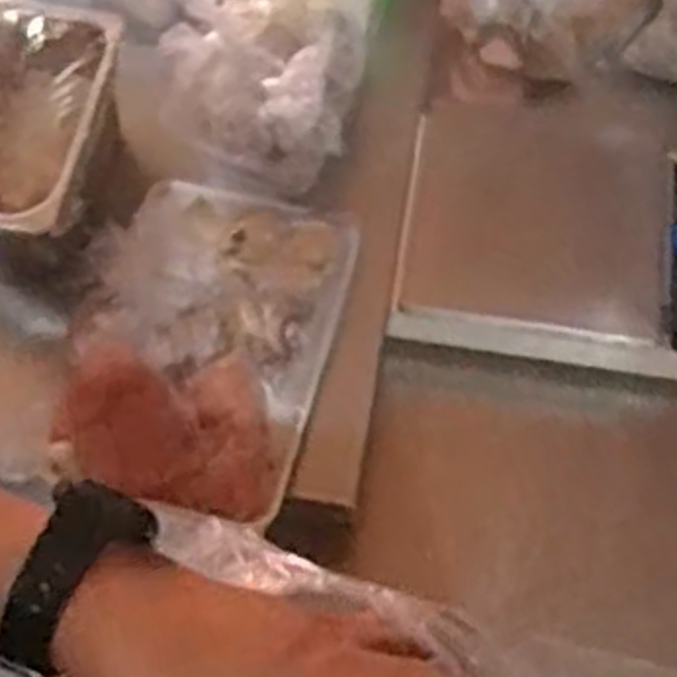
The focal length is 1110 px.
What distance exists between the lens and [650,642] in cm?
74.6

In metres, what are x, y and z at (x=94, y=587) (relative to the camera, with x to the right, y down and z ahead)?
(-0.083, 0.084, 0.397)

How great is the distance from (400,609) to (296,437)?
0.868 ft

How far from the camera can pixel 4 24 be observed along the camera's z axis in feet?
2.386

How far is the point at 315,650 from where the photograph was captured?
0.392 metres

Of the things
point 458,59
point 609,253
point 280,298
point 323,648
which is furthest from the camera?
point 458,59

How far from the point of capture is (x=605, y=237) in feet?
2.568

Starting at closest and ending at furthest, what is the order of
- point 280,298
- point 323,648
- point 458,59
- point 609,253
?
point 323,648 → point 280,298 → point 609,253 → point 458,59

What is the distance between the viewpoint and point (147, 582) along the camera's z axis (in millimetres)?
397

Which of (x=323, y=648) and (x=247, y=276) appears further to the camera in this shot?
(x=247, y=276)

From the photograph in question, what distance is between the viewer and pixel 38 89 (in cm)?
69.6

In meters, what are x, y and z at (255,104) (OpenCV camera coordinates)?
(-0.056, -0.157, 0.734)

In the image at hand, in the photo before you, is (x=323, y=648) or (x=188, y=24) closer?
(x=323, y=648)

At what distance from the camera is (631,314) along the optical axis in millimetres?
758

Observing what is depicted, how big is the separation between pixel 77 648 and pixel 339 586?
100 mm

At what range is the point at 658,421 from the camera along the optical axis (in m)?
0.804

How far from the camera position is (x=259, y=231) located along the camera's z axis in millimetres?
722

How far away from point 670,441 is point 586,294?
4.99 inches

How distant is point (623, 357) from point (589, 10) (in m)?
0.304

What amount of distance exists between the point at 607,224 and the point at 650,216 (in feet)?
0.110

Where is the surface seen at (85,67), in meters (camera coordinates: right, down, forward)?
(-0.164, -0.176, 0.712)

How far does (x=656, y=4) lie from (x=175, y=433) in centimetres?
52.3

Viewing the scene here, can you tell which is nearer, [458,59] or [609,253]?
[609,253]
